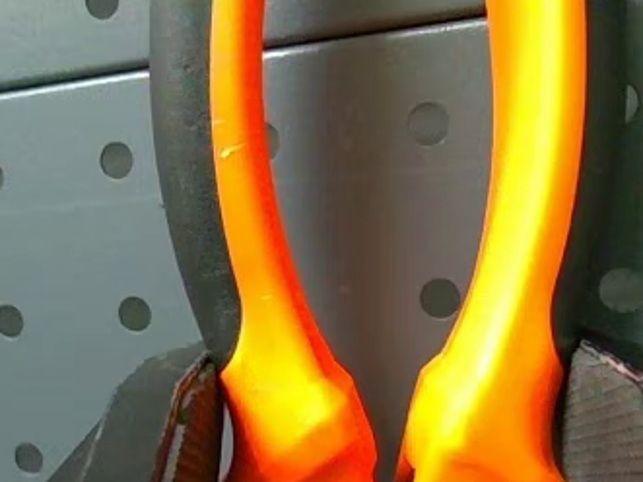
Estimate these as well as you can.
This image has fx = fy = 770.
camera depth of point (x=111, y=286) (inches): 4.7
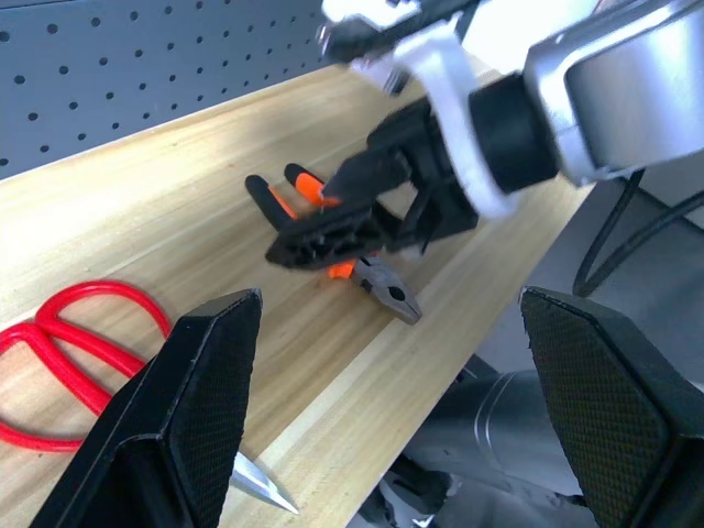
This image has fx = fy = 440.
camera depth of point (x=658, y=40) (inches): 4.9
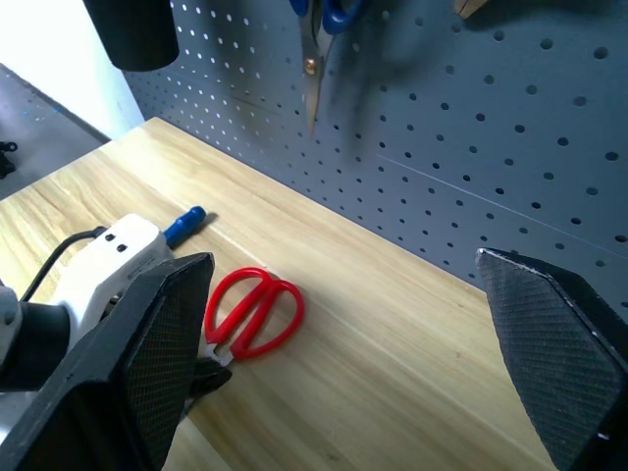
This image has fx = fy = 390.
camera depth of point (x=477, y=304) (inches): 12.9
